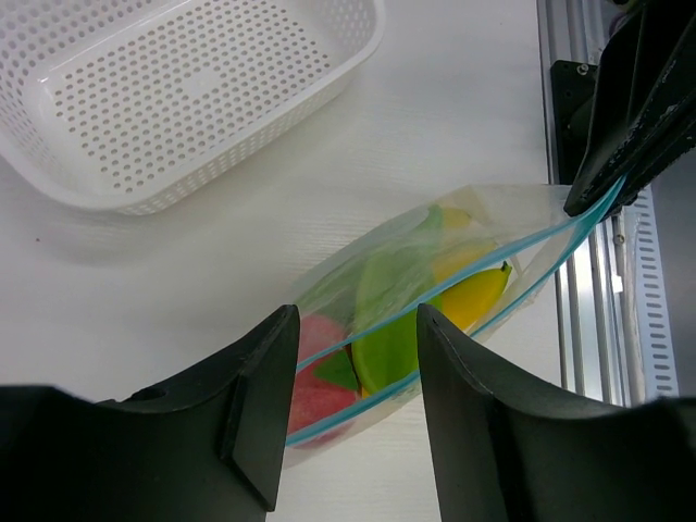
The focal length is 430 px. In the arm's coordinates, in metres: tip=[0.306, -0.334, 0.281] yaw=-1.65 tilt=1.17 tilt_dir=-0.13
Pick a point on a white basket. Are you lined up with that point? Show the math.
White basket: pixel (134, 100)
Where the gripper would land if lowered straight down: (325, 363)
Offset right in the picture ≈ -0.203 m
Offset up in the picture ≈ 0.257 m
Picture right, in the arm's axes = (cos(yaw), sin(yaw)) = (cos(-1.65), sin(-1.65)) = (-0.079, -0.997)
Picture up, in the arm's axes = (-sin(yaw), cos(yaw)) = (0.997, -0.079)
Move = offset right · picture right + offset up · picture up = -0.203 · (-0.079, -0.997) + 0.257 · (0.997, -0.079) = (0.272, 0.182) m
New position = tip + move = (0.306, -0.334) + (0.272, 0.182) = (0.578, -0.152) m
Length of the move = √(0.272² + 0.182²) = 0.327 m
Lined up (within 0.02 m)? 0.327 ≥ 0.02, so no
